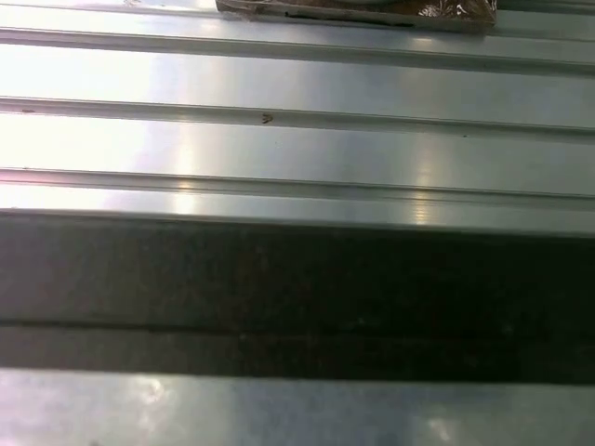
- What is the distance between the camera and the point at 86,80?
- 20.6 centimeters
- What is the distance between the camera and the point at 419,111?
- 21.1 centimeters
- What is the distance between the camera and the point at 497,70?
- 21.6 centimeters
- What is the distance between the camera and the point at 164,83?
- 20.9 centimeters
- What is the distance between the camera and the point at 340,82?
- 21.3 centimeters
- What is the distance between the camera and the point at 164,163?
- 20.3 centimeters
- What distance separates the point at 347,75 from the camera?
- 21.3 centimeters
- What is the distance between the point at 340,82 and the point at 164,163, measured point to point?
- 11.0 centimeters
